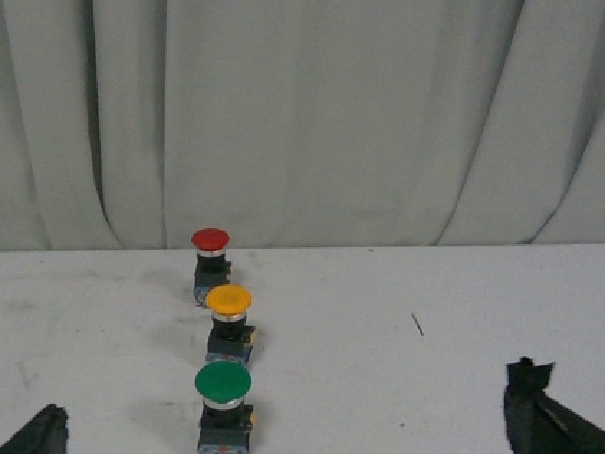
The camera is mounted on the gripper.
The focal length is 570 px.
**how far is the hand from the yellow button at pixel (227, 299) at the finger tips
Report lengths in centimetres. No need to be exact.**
37cm

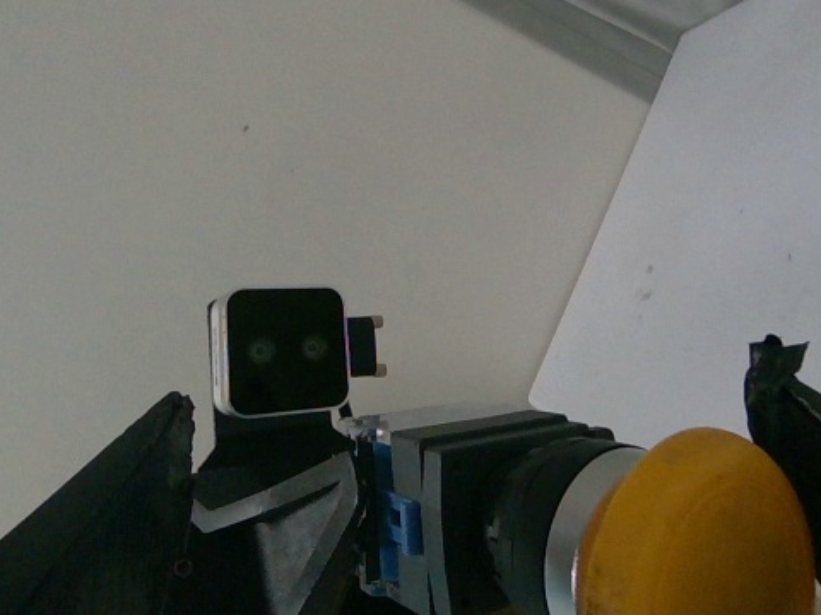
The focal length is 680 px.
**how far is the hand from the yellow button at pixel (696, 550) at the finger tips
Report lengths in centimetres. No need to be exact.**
4cm

